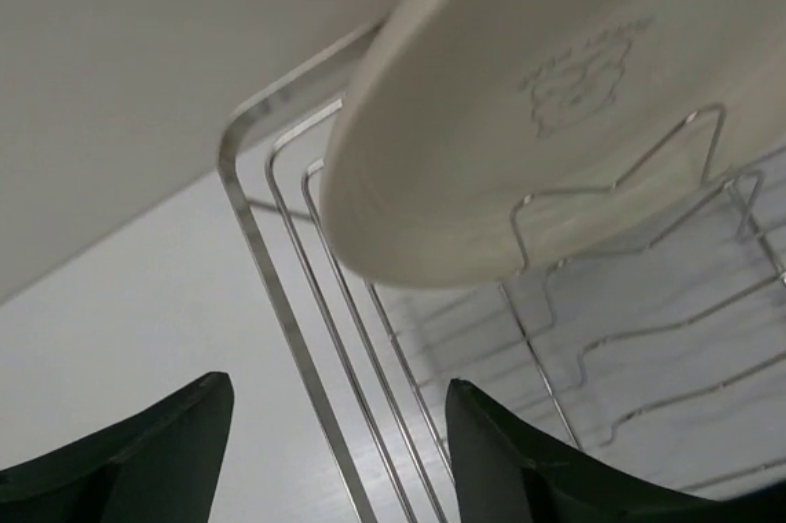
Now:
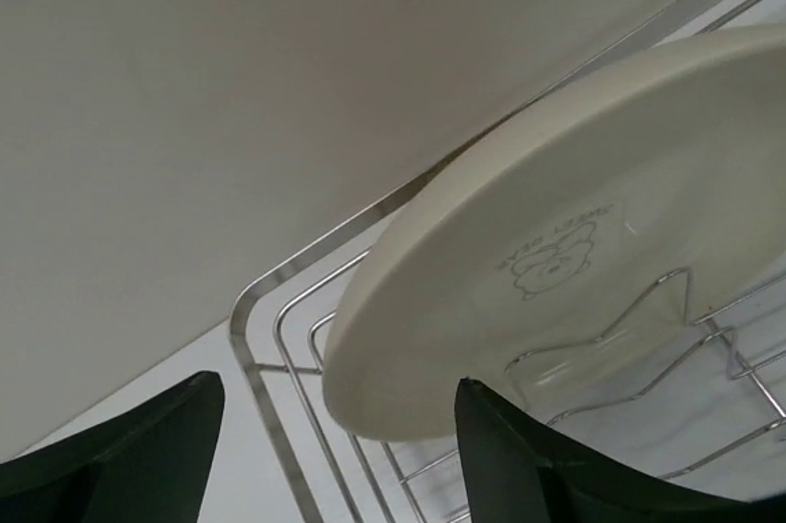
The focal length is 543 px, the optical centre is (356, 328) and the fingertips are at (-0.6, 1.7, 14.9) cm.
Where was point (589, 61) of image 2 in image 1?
out of view
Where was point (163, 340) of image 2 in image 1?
[150, 184]
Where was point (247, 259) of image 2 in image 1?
[230, 92]
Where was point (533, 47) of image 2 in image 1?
out of view
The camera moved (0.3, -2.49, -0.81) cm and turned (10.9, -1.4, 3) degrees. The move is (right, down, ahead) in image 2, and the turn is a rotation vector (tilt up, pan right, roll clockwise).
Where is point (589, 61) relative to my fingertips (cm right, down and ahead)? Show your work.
In image 1: out of view, so can't triangulate
Depth by eye: about 29.4 cm
Right of the camera: about 12.8 cm
Down from the camera: about -14.7 cm
Offset = (right, down, depth) - fingertips = (12.8, -14.7, 29.4) - (-0.6, 1.7, 14.9) = (13.4, -16.4, 14.5) cm
Would closing now pinch that exact spot? no
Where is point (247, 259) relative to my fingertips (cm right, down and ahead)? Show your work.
In image 1: (230, 92)
Lens distortion: small
Without the rotation = (230, 92) rotated by (-10.9, 1.4, -3) degrees = (242, 214)
Shift in y = 214 - 259 = -45 px
Pixels from centre = 214 - 328 = -114 px
Depth = (focal length * move down - pixels from centre * move ahead) / shift = (543 * (-2.49) - (-114) * (-0.81)) / (-45) = (-1352.07 - 92.34) / (-45) = -1444.41 / (-45) = 32.1 cm
Right of the camera = (x - centre x) * depth / focal length = (247 - 356) * 32.1 / 543 = -6.4 cm
Down from the camera = (y - centre y) * depth / focal length = (259 - 328) * 32.1 / 543 = -4.1 cm
Offset = (right, down, depth) - fingertips = (-6.4, -4.1, 32.1) - (-0.6, 1.7, 14.9) = (-5.8, -5.8, 17.2) cm
Would closing now pinch that exact spot? no
